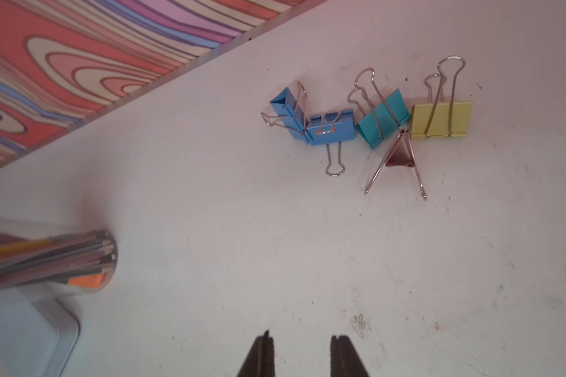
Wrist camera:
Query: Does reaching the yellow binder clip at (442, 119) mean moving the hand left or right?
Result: Right.
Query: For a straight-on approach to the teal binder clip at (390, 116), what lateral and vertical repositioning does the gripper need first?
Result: 3.4 inches to the right; 2.0 inches up.
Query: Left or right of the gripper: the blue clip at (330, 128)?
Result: Right.
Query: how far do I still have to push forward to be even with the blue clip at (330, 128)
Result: Around 8.7 inches.
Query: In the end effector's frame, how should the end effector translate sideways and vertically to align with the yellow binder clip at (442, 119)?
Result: 5.2 inches to the right; 2.0 inches up.
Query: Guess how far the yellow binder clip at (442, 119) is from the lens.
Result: Around 9.9 inches.
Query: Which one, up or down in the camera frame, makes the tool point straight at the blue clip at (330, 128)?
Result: Up.
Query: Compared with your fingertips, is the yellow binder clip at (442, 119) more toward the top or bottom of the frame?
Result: Top.
